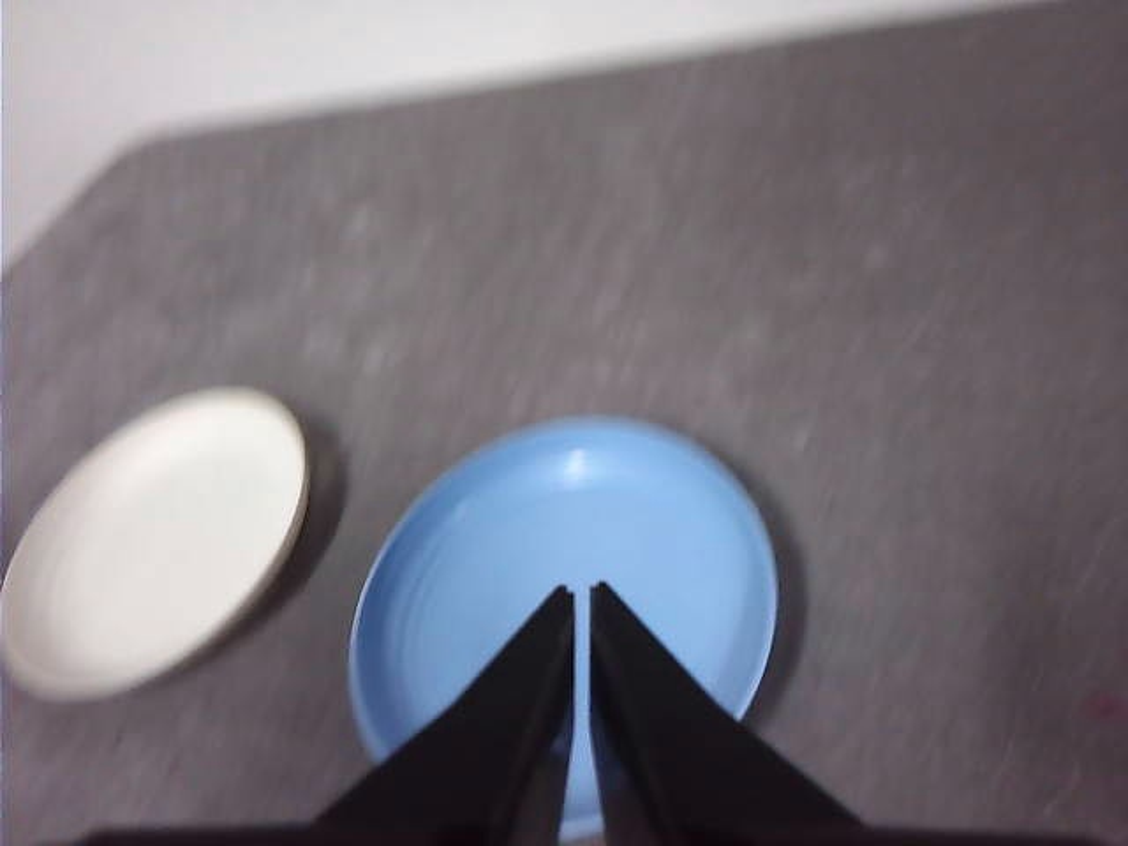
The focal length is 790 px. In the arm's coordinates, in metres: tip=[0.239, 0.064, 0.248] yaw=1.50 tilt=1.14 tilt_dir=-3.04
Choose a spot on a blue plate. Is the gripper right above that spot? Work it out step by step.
Blue plate: pixel (582, 501)
Where the gripper would land: below the image
Gap right in the image ≈ -0.075 m
Gap up in the image ≈ 0.184 m
Image right, in the arm's axes = (cos(yaw), sin(yaw)) = (cos(1.50), sin(1.50)) = (0.071, 0.997)
Image up, in the arm's axes = (-sin(yaw), cos(yaw)) = (-0.997, 0.071)
Move = gap right × image right + gap up × image up = -0.075 × (0.071, 0.997) + 0.184 × (-0.997, 0.071) = (-0.189, -0.062) m
New position = tip + move = (0.239, 0.064) + (-0.189, -0.062) = (0.050, 0.002) m
Distance to move = √((-0.189)² + (-0.062)²) = 0.199 m
Lined up (within 0.02 m)? 0.199 ≥ 0.02, so no
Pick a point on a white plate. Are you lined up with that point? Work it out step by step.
White plate: pixel (170, 527)
Where the gripper would land: below the image
Gap right in the image ≈ -0.339 m
Gap up in the image ≈ 0.220 m
Image right, in the arm's axes = (cos(yaw), sin(yaw)) = (cos(1.50), sin(1.50)) = (0.071, 0.997)
Image up, in the arm's axes = (-sin(yaw), cos(yaw)) = (-0.997, 0.071)
Move = gap right × image right + gap up × image up = -0.339 × (0.071, 0.997) + 0.220 × (-0.997, 0.071) = (-0.243, -0.322) m
New position = tip + move = (0.239, 0.064) + (-0.243, -0.322) = (-0.004, -0.258) m
Distance to move = √((-0.243)² + (-0.322)²) = 0.403 m
Lined up (within 0.02 m)? 0.403 ≥ 0.02, so no
